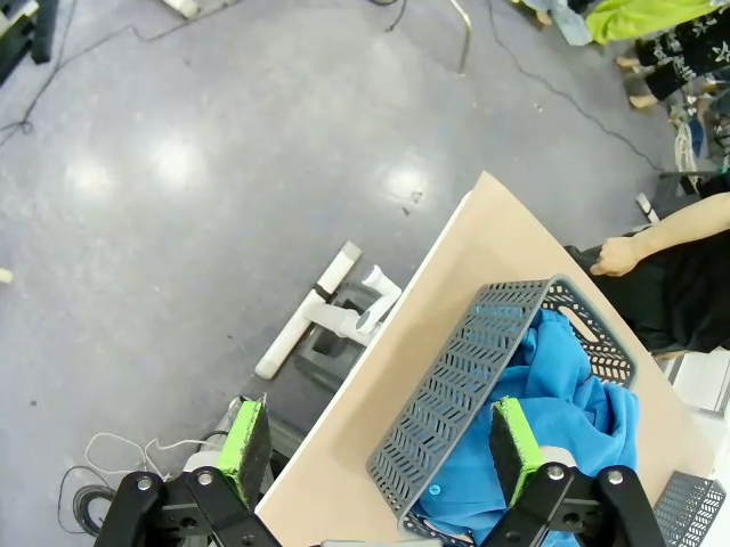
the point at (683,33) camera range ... 152.2cm
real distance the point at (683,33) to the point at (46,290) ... 313.9cm
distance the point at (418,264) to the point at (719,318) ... 97.2cm
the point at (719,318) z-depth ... 60.5cm
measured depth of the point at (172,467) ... 114.5cm
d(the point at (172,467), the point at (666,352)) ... 149.6cm
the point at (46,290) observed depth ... 101.7cm
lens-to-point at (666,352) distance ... 85.3cm
